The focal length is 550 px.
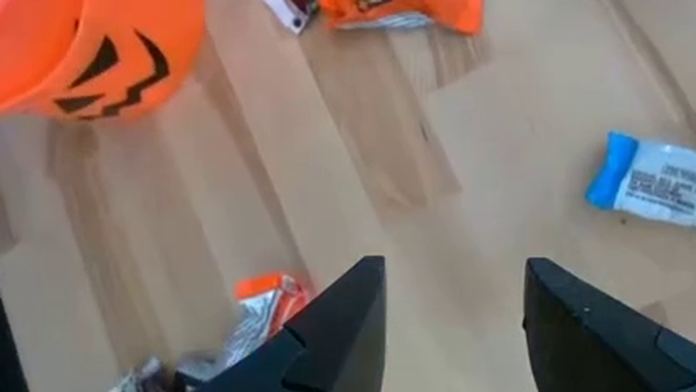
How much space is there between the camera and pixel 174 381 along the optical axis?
0.292 meters

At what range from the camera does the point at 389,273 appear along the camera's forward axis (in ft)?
0.854

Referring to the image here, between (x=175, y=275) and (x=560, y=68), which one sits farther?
(x=175, y=275)

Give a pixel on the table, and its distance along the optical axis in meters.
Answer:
(553, 116), 0.236 meters

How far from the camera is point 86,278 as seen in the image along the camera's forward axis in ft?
1.072

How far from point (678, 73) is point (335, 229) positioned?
171 mm

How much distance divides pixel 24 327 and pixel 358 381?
12.88 inches

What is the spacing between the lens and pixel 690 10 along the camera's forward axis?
0.218 metres

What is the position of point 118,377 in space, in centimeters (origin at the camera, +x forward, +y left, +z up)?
(31.4, 12.3, -9.9)

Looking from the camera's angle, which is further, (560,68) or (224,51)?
(224,51)

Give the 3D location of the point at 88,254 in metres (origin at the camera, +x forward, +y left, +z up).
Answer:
(0.328, 0.145, -0.033)

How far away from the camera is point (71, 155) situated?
1.109 ft

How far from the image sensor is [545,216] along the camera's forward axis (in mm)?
235

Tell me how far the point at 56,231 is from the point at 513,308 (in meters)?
0.263

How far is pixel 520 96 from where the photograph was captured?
0.797ft

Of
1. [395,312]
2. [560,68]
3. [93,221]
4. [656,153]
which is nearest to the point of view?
[656,153]

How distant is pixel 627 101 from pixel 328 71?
0.471 ft

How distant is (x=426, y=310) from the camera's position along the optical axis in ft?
0.827
